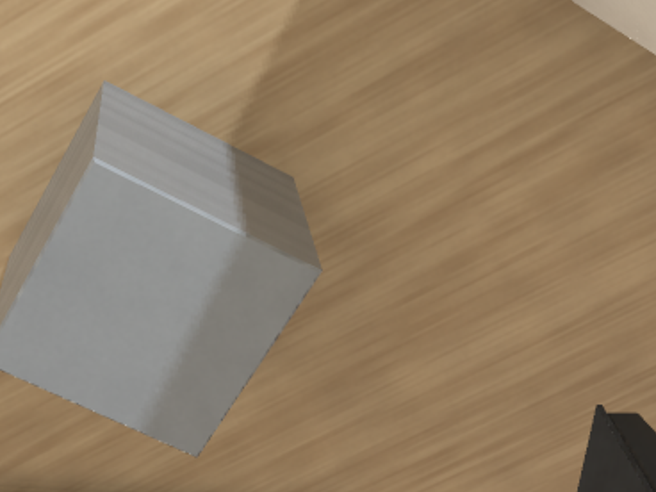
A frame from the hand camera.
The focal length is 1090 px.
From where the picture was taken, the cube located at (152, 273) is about 12.2cm away.
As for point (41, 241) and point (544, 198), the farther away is point (544, 198).
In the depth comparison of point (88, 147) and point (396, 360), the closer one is point (88, 147).
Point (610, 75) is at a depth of 15.1cm.
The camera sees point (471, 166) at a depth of 15.4cm.
